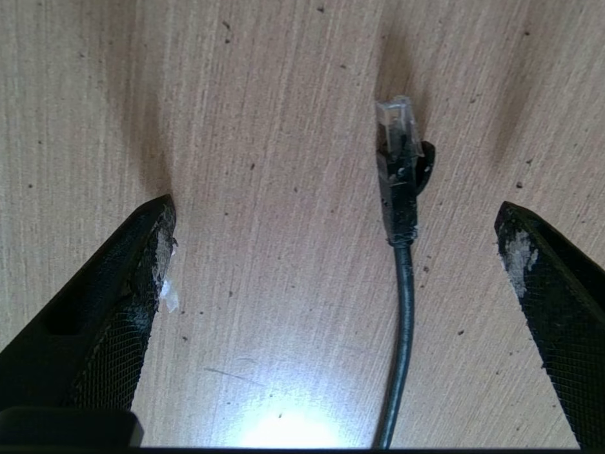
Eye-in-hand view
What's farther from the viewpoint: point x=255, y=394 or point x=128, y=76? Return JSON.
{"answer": "point x=255, y=394"}
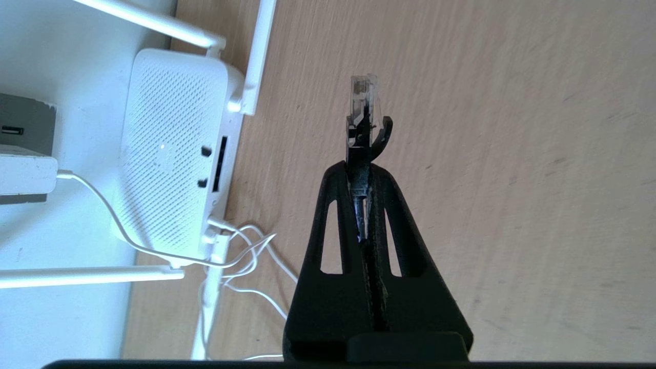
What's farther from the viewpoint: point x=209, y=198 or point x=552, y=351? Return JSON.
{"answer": "point x=209, y=198"}
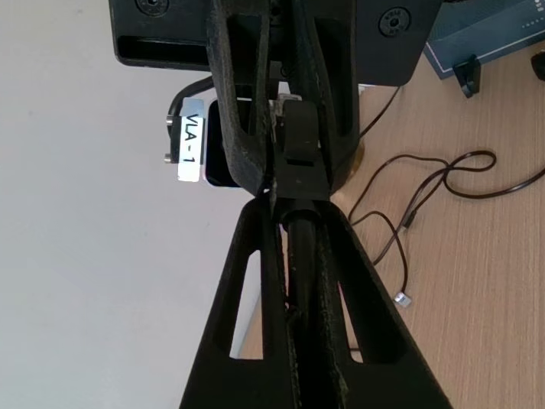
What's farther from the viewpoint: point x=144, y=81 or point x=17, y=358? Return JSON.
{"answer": "point x=144, y=81"}
